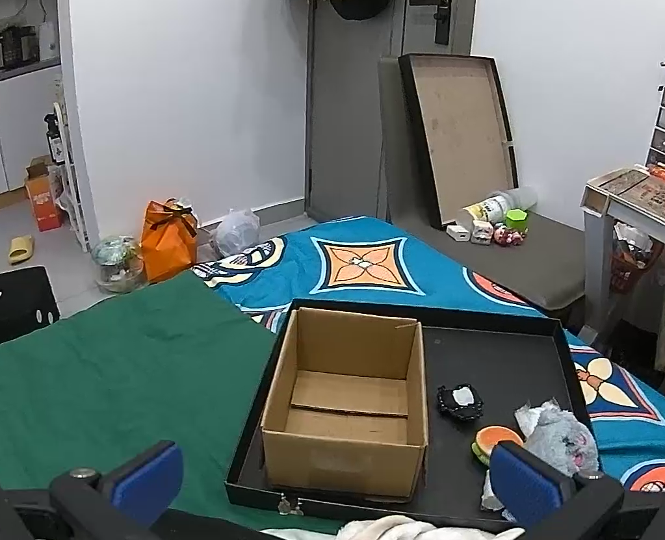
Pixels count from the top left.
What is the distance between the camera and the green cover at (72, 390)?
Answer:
Approx. 21.9 inches.
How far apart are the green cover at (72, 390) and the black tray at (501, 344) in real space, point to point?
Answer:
Approx. 23.0 inches.
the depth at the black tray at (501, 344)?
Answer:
Approx. 25.2 inches.
